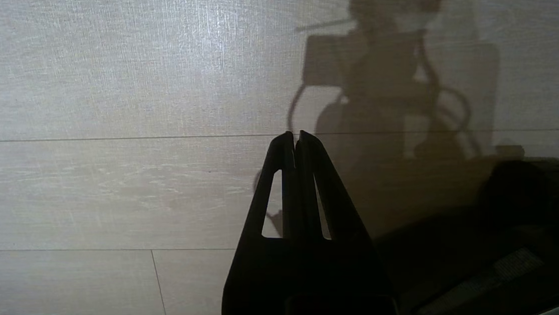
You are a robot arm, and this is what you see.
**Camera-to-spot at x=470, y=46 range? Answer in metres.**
0.403

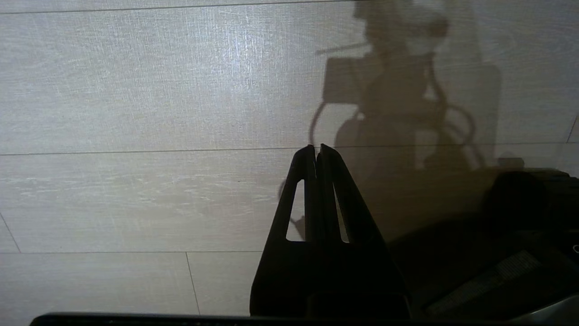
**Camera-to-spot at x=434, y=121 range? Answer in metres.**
0.426

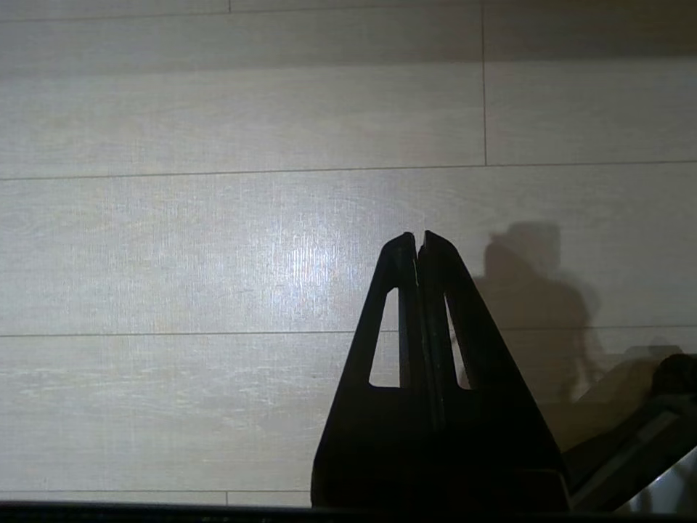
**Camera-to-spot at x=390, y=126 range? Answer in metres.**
0.569

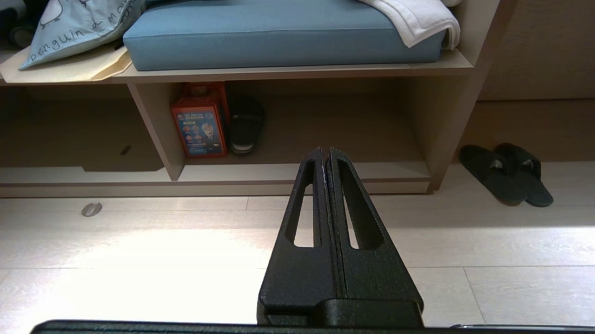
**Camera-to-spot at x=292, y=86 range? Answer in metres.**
1.222

